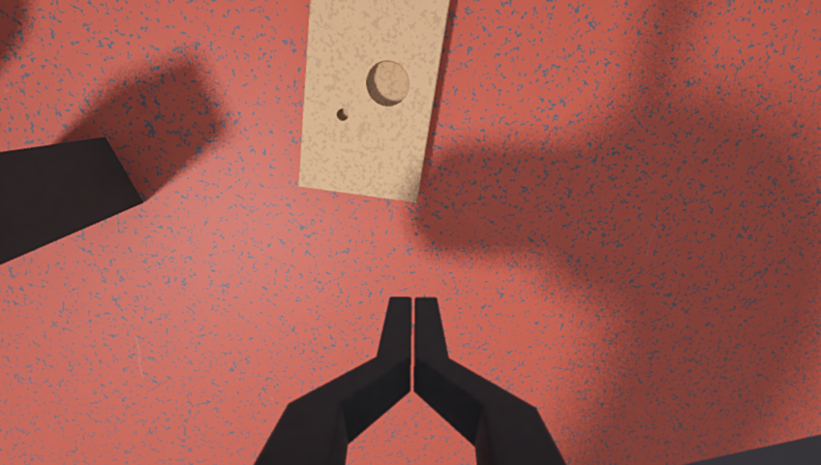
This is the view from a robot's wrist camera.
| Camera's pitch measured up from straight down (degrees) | 19° |
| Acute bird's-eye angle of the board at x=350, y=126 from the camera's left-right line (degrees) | 81° |
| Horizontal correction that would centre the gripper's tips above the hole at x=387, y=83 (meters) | 0.06 m |
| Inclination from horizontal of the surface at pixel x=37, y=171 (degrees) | 90° |
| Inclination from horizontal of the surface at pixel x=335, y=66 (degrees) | 0° |
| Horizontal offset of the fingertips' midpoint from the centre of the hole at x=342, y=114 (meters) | 0.06 m |
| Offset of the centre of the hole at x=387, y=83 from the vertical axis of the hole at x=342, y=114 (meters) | 0.02 m |
